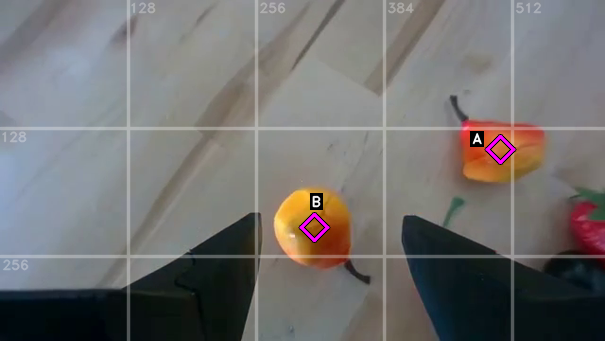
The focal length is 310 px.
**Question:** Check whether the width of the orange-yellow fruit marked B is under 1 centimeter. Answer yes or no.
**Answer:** No

